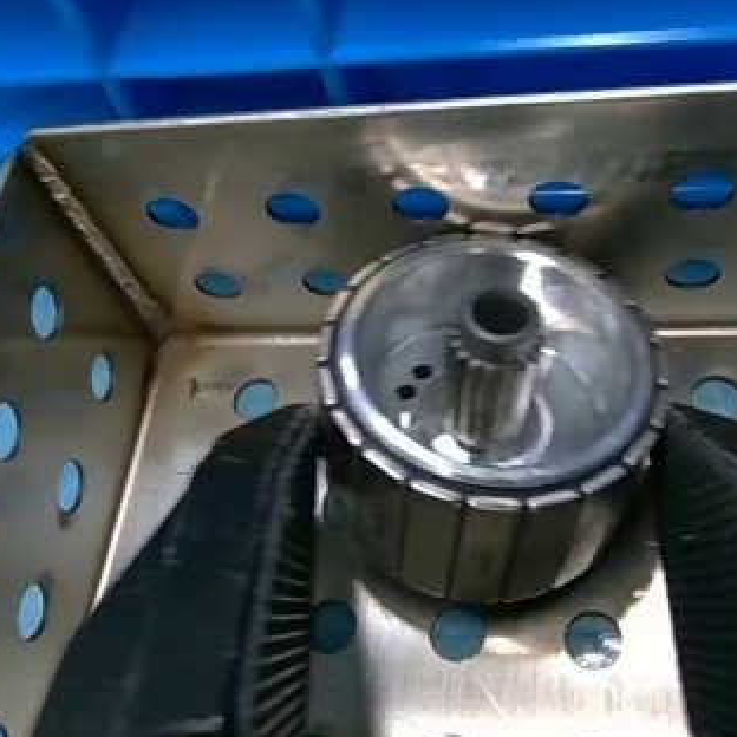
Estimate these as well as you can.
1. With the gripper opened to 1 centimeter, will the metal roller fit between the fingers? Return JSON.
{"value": false}
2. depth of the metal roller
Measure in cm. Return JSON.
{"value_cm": 8.7}
